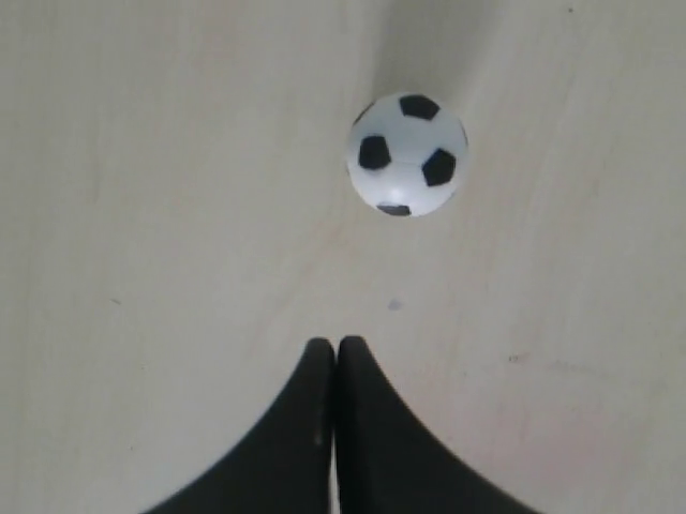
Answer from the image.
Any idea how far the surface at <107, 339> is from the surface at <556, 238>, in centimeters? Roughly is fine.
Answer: Estimated: 16 cm.
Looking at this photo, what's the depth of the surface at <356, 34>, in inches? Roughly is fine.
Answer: It's roughly 6 in from the lens.
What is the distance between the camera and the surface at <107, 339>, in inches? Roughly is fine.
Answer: It's about 7 in away.
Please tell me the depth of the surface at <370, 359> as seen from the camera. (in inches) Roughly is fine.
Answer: The camera is 4 in from the surface at <370, 359>.
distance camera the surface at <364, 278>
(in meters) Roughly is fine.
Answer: 0.18 m from the camera.
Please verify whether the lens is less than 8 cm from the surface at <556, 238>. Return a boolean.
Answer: false
